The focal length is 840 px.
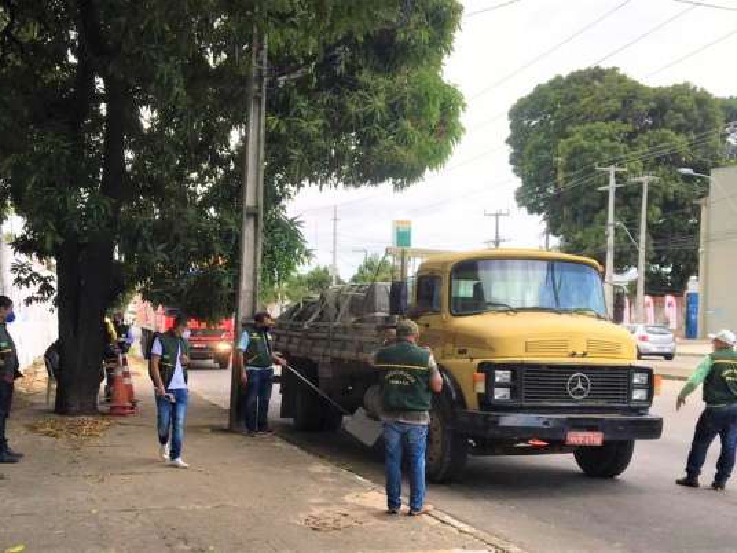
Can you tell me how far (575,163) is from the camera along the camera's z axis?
47.9 meters

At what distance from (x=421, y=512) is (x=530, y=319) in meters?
2.50

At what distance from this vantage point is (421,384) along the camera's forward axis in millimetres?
6901

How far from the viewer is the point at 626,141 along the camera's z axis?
160 feet

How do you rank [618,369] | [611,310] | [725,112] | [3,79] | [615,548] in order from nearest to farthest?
1. [615,548]
2. [618,369]
3. [611,310]
4. [3,79]
5. [725,112]

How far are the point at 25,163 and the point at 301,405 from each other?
204 inches

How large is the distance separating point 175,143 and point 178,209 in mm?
1002

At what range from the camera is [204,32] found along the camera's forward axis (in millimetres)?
9134

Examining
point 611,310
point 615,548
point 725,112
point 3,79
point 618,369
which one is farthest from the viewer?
point 725,112

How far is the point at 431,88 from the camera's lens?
13.0 m

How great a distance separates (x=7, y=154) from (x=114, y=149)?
1.67m

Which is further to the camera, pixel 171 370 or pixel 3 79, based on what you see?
pixel 3 79

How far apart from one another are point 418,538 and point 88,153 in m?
8.67

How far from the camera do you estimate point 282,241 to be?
1336cm

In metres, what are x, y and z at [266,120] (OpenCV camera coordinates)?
(-1.50, -2.29, 12.32)

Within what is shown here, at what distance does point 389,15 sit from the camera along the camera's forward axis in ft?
27.4

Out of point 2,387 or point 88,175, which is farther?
point 88,175

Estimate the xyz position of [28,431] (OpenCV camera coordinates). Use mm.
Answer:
(-4479, 2036, 11005)

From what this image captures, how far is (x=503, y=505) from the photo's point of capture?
780 centimetres

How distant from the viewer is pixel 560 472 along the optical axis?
9.63 m

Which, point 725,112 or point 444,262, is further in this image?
point 725,112

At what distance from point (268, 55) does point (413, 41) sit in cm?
207

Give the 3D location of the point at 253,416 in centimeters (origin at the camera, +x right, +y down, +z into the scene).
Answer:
(-156, 189, 1138)
